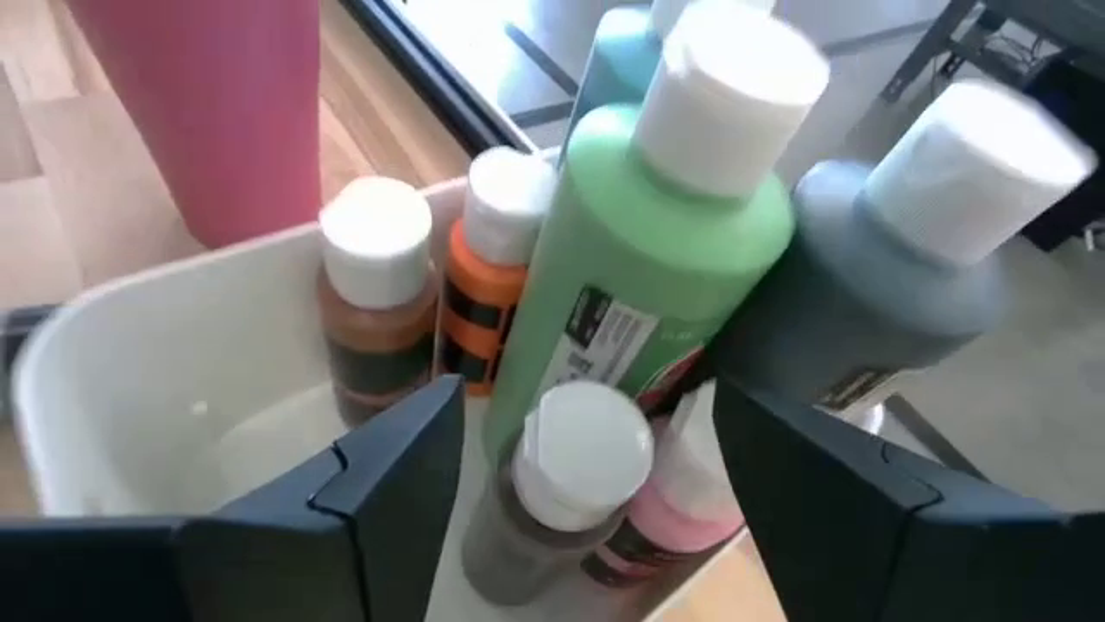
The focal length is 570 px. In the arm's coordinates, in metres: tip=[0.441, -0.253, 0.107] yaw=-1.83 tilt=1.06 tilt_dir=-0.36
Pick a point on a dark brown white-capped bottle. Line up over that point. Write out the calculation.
Dark brown white-capped bottle: pixel (561, 493)
Where the gripper would land: (592, 425)
Error right in the picture ≈ -0.005 m
Error up in the picture ≈ -0.013 m
Picture right, in the arm's axes = (cos(yaw), sin(yaw)) = (cos(-1.83), sin(-1.83)) = (-0.256, -0.967)
Picture up, in the arm's axes = (-sin(yaw), cos(yaw)) = (0.967, -0.256)
Move = error right × picture right + error up × picture up = -0.005 × (-0.256, -0.967) + (-0.013) × (0.967, -0.256) = (-0.011, 0.008) m
Goal = tip + move = (0.441, -0.253) + (-0.011, 0.008) = (0.430, -0.245) m
Length of the move = √((-0.011)² + 0.008²) = 0.014 m
Already lined up (within 0.02 m)? 0.014 < 0.02, so yes
